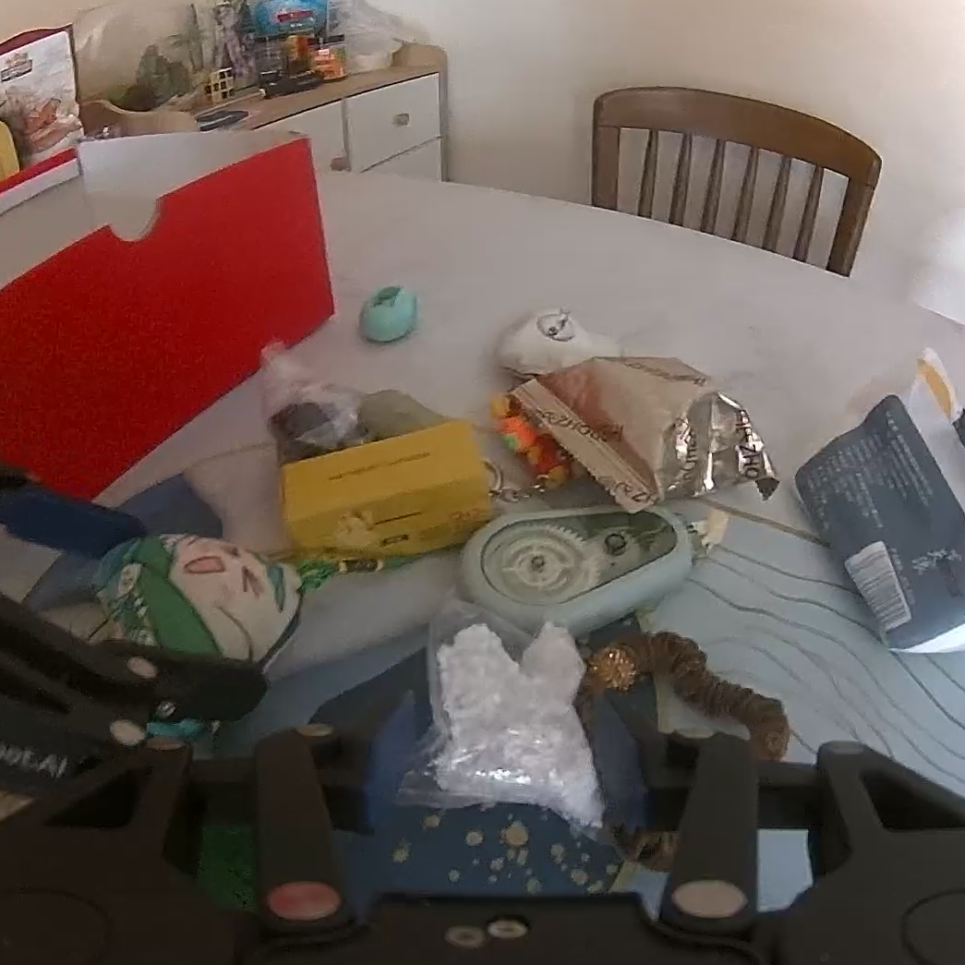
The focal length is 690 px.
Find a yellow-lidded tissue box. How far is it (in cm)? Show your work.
Position in the image: (413, 493)
Edge pixels: (287, 526), (487, 474)
Size in pixels = sqrt((487 - 287)**2 + (526 - 474)**2) = 207 px
Actual size ~ 6.8 cm
Depth = focal length * actual size / size in pixels = 690 * 6.8 / 207 = 22.7 cm
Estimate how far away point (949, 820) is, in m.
0.066
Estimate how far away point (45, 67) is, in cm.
51.4
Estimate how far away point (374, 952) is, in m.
0.050
